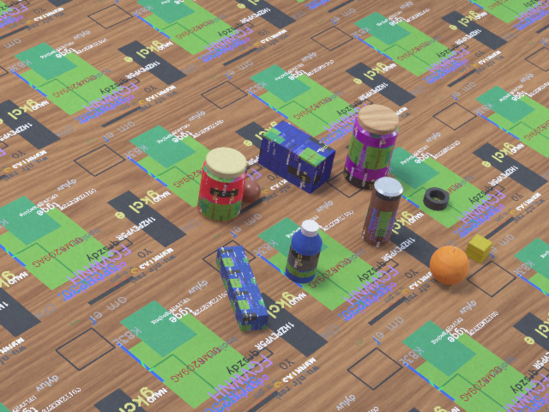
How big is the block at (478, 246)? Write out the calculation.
Actual size: about 4.5 cm
Endpoints: (472, 258), (484, 237)
Apparent size = sqrt((484 - 472)^2 + (258 - 237)^2) = 24 px
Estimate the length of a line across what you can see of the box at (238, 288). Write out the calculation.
Actual size: about 5.2 cm
Endpoints: (227, 293), (256, 282)
Apparent size = sqrt((256 - 227)^2 + (293 - 282)^2) = 31 px
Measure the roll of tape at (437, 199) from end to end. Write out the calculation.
Actual size: about 4.5 cm
Endpoints: (425, 195), (447, 202)
Apparent size = sqrt((447 - 425)^2 + (202 - 195)^2) = 23 px
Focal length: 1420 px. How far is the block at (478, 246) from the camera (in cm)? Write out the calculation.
Distance = focal length * actual size / apparent size = 1420 * 4.5 / 24 = 266.2 cm
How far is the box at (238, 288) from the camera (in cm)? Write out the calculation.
Distance = focal length * actual size / apparent size = 1420 * 5.2 / 31 = 238.2 cm
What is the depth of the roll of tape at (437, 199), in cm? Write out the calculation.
Distance = focal length * actual size / apparent size = 1420 * 4.5 / 23 = 277.8 cm
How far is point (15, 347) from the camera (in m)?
2.336
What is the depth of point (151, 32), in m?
3.067
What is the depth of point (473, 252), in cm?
265.4
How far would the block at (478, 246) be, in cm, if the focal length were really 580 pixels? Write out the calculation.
Distance = focal length * actual size / apparent size = 580 * 4.5 / 24 = 108.8 cm
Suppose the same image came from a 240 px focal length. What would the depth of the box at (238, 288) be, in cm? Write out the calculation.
Distance = focal length * actual size / apparent size = 240 * 5.2 / 31 = 40.3 cm
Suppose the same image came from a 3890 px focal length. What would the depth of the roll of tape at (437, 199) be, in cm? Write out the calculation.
Distance = focal length * actual size / apparent size = 3890 * 4.5 / 23 = 761.1 cm
